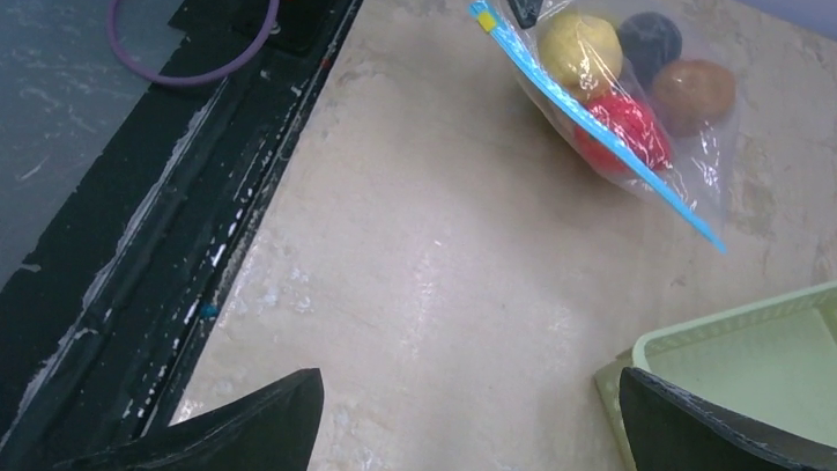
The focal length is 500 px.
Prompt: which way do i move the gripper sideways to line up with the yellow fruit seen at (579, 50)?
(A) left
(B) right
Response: (B)

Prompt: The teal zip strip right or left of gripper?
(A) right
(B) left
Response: (A)

